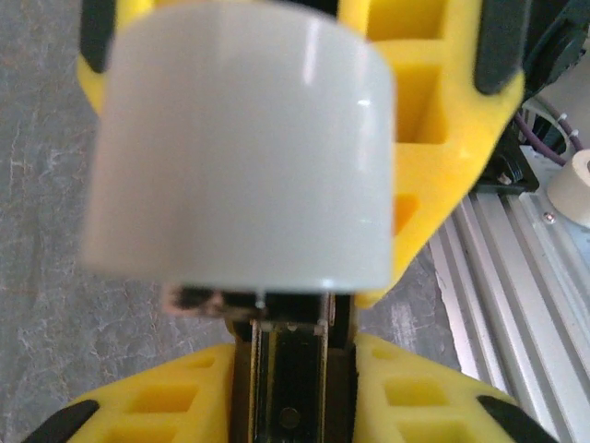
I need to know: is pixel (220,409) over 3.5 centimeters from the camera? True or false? true
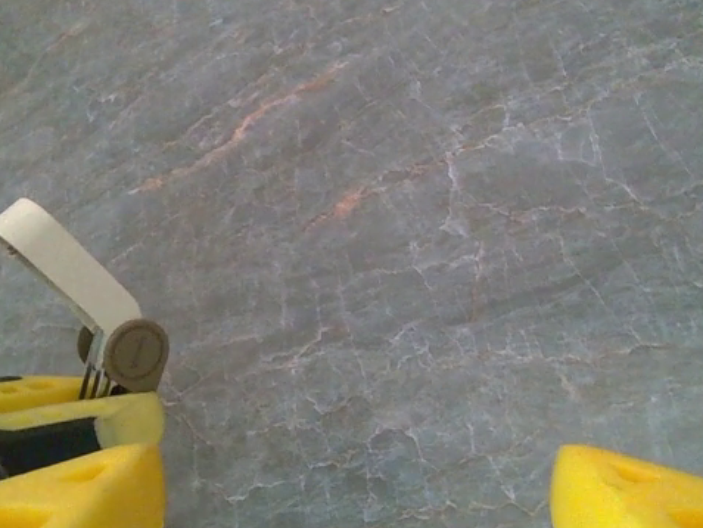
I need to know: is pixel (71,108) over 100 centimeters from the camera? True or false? false
